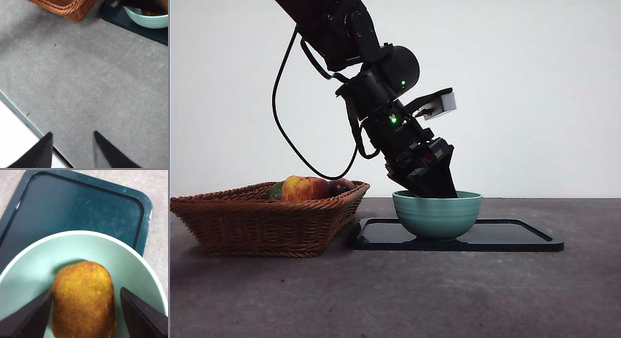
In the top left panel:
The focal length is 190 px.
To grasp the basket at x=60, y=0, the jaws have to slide left.
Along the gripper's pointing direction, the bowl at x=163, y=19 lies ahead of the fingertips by 20.3 cm.
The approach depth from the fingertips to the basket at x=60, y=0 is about 39.2 cm.
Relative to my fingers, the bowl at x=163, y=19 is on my right.
